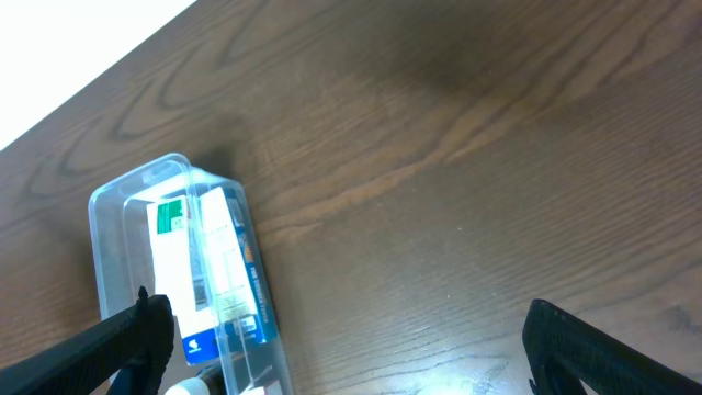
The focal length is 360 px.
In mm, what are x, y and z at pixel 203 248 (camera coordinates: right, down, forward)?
(-152, 55, 373)

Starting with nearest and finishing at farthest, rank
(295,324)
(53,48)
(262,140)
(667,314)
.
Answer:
(667,314) → (295,324) → (262,140) → (53,48)

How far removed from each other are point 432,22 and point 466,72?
6.6 centimetres

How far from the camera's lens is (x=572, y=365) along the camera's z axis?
0.075 metres

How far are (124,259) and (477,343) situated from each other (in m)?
0.362

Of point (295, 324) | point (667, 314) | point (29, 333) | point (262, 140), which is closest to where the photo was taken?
point (667, 314)

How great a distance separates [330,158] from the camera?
0.381 metres

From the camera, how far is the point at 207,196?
0.376 metres

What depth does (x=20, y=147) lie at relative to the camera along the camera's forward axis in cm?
56.4

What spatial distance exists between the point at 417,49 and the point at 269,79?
17.3 cm

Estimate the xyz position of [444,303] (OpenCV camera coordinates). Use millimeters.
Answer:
(90, 99, 328)

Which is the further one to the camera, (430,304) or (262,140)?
(262,140)

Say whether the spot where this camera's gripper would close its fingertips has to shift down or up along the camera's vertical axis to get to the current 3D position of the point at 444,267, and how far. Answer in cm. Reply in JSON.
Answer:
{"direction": "down", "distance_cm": 3.1}

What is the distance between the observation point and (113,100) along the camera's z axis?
50.2 centimetres

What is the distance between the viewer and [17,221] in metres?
0.548

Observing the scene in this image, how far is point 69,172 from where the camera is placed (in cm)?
51.8

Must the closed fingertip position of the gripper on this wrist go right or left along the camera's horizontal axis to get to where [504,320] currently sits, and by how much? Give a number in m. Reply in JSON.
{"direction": "right", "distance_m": 0.137}

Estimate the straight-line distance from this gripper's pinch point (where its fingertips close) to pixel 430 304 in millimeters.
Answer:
258

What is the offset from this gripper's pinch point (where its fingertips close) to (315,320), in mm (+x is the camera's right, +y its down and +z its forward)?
(-33, 95, 274)

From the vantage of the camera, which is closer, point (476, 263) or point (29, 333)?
point (476, 263)

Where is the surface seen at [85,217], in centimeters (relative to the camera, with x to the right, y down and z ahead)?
(-37.1, 3.1, 49.8)

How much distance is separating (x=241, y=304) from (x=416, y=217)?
19.7cm

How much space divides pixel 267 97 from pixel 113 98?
0.256m

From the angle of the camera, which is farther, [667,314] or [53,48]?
[53,48]

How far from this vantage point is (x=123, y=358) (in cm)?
7.5

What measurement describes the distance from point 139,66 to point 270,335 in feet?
1.332

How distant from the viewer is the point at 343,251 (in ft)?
1.200
